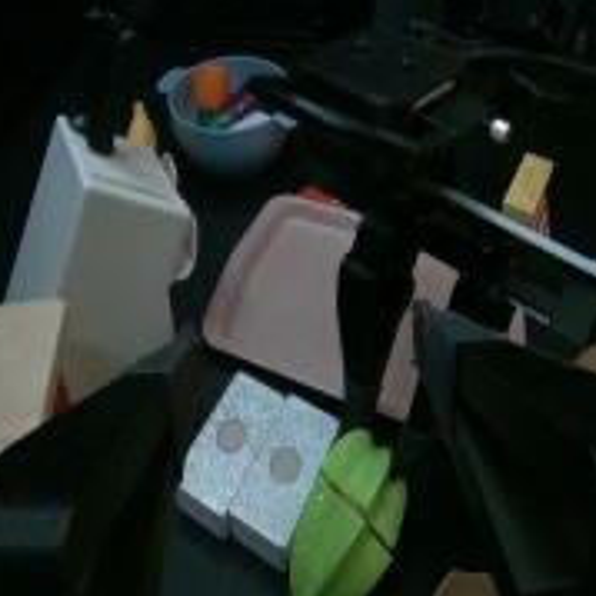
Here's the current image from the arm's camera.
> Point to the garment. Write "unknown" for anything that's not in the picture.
unknown
